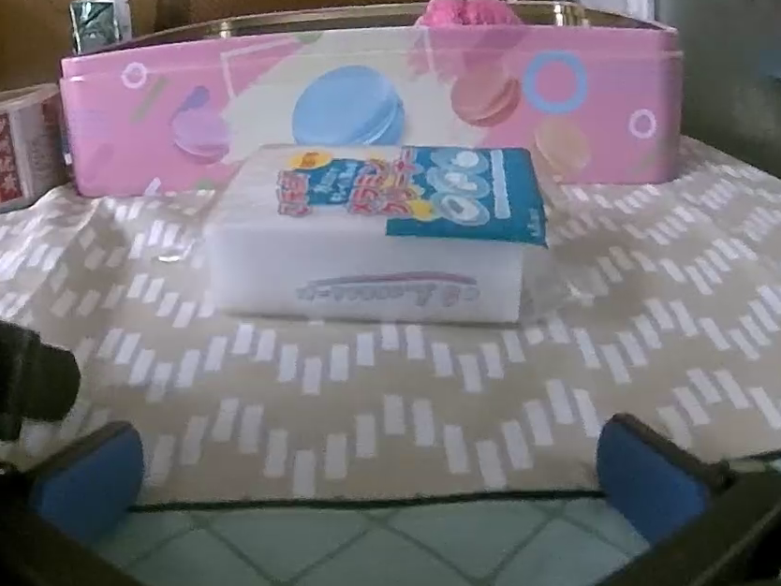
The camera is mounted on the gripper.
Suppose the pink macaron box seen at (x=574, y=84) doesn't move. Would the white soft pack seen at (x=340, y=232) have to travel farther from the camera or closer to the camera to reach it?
Farther.
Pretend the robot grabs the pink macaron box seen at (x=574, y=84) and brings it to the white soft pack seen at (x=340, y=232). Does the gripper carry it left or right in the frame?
Left.
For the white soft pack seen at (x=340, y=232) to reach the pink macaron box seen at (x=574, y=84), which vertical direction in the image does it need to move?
Up.
